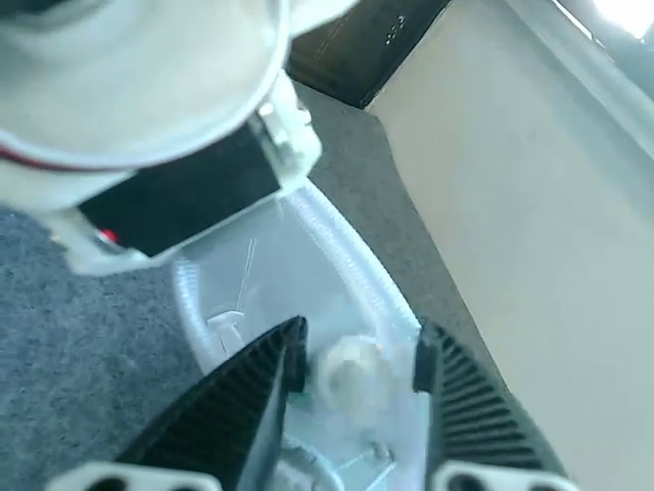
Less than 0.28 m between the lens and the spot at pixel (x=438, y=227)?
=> Nope
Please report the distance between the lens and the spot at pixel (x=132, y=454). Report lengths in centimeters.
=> 7.9 cm
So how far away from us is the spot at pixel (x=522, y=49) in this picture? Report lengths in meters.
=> 0.544 m
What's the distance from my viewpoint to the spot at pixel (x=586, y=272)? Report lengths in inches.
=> 18.7 in
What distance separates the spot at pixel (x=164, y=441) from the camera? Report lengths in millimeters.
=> 83 mm
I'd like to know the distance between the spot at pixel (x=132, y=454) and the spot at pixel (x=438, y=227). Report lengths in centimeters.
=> 55.3 cm
